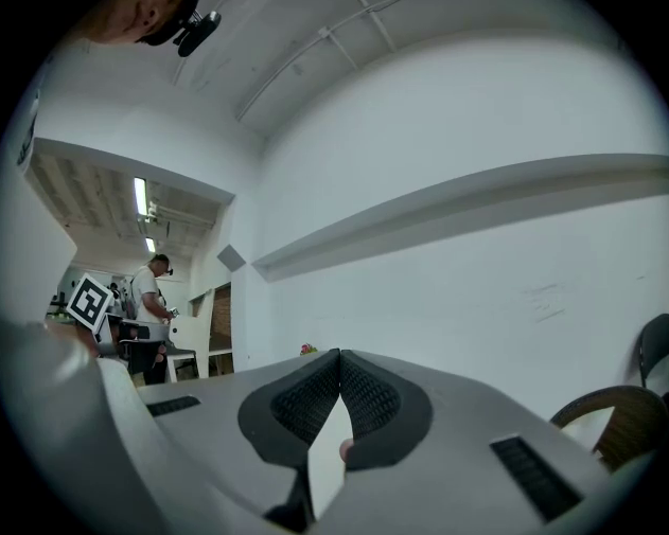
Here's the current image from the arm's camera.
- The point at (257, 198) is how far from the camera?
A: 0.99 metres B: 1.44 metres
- B
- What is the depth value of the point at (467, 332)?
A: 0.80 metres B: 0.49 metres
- B
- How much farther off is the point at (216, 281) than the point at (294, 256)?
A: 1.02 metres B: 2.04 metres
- A
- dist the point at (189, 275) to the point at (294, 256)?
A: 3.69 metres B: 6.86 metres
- B
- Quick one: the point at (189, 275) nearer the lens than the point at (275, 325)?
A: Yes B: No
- B
